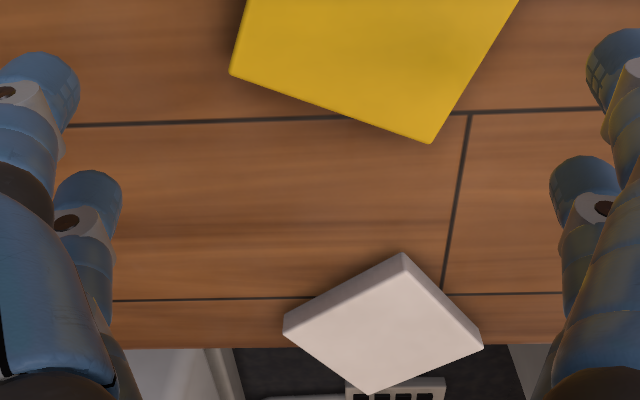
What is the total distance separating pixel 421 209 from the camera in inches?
9.42

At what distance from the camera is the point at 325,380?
1.827 metres

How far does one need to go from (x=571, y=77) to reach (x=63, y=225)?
194 mm

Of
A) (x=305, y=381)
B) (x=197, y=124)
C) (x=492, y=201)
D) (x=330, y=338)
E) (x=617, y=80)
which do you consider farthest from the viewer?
(x=305, y=381)

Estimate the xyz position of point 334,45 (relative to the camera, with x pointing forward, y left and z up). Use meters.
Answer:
(0.172, -0.005, 0.056)

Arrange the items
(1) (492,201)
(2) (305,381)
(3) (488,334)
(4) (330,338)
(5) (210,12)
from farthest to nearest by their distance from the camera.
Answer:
1. (2) (305,381)
2. (3) (488,334)
3. (4) (330,338)
4. (1) (492,201)
5. (5) (210,12)

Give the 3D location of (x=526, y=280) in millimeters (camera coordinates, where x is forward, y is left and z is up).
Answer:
(271, -119, -46)

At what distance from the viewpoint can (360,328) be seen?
0.274 m

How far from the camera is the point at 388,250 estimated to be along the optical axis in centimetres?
25.7

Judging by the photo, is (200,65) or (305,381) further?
(305,381)

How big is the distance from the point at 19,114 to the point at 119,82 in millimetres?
111

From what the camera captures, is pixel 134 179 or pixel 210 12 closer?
pixel 210 12

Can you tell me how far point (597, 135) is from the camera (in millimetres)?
212

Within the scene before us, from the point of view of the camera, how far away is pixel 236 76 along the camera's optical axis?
180 mm

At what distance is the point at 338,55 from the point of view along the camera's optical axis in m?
0.174

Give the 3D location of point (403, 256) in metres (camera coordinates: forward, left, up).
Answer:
(0.254, -0.045, -0.030)

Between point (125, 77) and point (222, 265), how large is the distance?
0.377 feet

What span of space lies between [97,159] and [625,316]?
0.224m

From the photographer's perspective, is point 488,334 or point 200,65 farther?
point 488,334

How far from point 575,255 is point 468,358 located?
5.825 feet

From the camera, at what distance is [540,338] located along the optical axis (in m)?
0.304

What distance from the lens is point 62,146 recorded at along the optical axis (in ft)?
0.365

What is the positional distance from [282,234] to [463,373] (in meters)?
1.753
